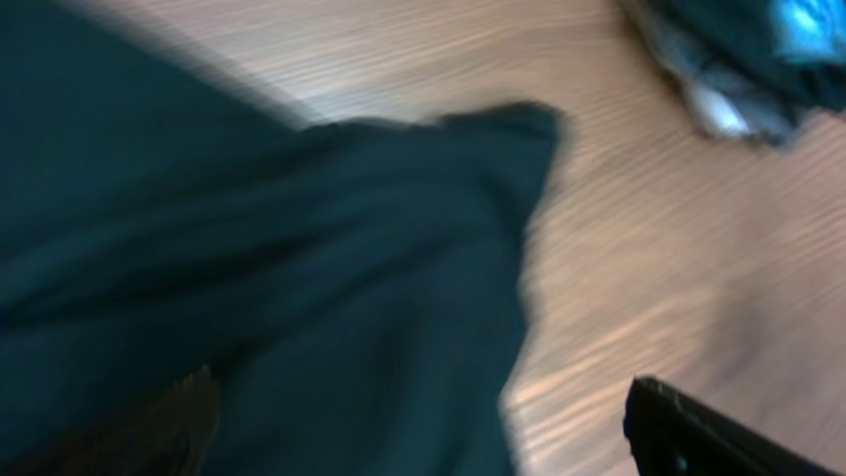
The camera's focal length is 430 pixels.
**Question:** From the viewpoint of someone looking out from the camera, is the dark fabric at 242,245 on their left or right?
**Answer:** left

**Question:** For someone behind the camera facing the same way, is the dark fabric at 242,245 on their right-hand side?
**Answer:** no

